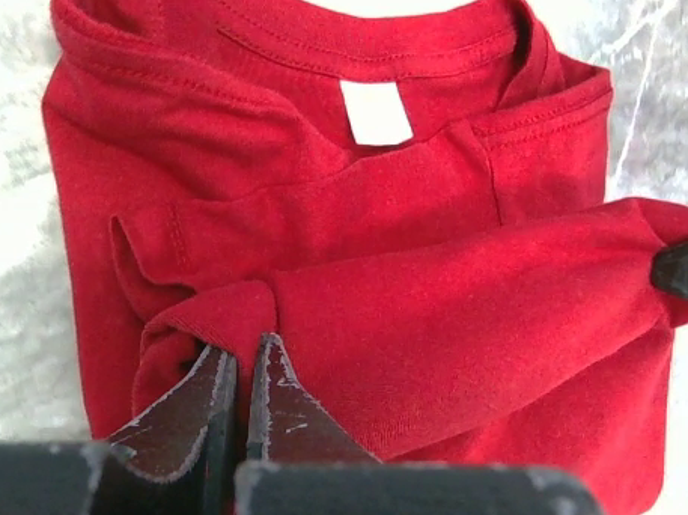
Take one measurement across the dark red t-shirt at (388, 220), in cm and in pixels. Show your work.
Physical size ~ 20.1 cm
Edge pixels: (51, 164), (650, 264)
Size in the image = sqrt((650 - 51)**2 + (264 - 164)**2) = 607 px
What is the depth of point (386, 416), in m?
0.157
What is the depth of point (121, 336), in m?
0.178
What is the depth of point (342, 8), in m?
0.222
